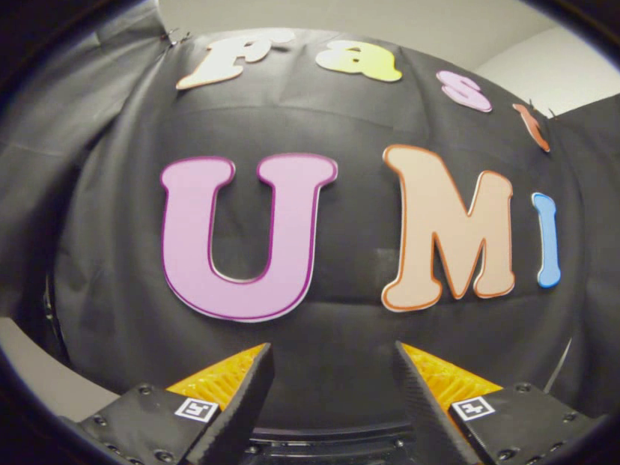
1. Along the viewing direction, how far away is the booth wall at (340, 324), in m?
about 0.353 m
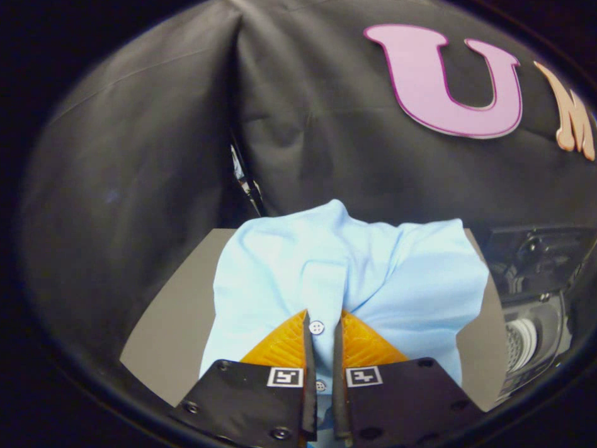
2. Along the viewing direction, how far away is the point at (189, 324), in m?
about 0.182 m
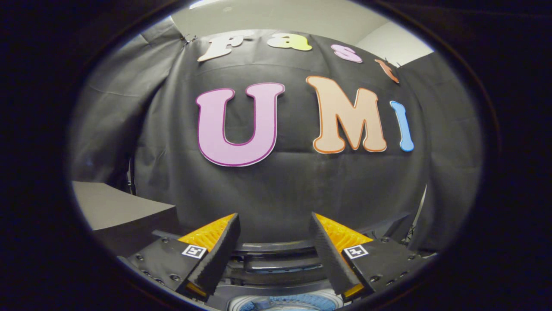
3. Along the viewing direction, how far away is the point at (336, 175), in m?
about 0.420 m
